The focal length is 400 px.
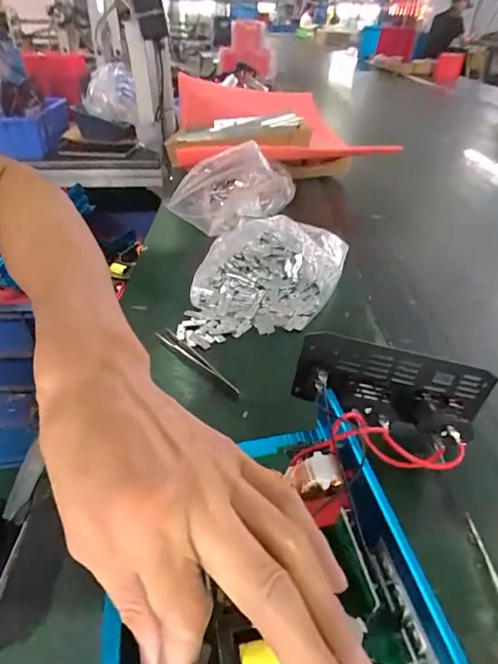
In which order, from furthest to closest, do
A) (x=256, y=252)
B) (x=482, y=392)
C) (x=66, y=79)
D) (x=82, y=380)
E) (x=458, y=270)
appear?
(x=458, y=270) → (x=66, y=79) → (x=256, y=252) → (x=482, y=392) → (x=82, y=380)

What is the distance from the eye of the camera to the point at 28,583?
0.758 feet

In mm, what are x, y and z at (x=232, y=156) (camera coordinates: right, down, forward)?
(-22, -234, 536)

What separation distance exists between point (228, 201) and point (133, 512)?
543mm

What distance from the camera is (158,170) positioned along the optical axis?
90.0cm

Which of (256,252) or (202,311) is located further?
(256,252)

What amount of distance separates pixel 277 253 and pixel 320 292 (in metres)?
0.075

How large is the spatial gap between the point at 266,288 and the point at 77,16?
217.4 cm

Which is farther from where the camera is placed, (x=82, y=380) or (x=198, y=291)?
(x=198, y=291)

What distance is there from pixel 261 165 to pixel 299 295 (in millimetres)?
208

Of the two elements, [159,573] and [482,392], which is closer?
[159,573]

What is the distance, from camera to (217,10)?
2.241m

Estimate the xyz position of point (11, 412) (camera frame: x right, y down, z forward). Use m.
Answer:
(-0.525, 0.178, 0.891)

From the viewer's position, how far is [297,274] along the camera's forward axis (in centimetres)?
48.1

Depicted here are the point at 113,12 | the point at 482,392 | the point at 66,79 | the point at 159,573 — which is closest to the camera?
the point at 159,573

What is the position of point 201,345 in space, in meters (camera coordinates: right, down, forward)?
(-0.047, 0.013, 0.394)

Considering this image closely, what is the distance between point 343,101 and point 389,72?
0.518 meters

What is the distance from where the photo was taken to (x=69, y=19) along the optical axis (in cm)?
190.0

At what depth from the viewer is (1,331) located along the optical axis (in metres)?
0.714

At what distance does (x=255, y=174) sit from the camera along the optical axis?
0.552m

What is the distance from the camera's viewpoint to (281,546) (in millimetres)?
152

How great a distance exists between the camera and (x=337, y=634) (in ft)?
0.472

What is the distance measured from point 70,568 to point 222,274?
0.324m
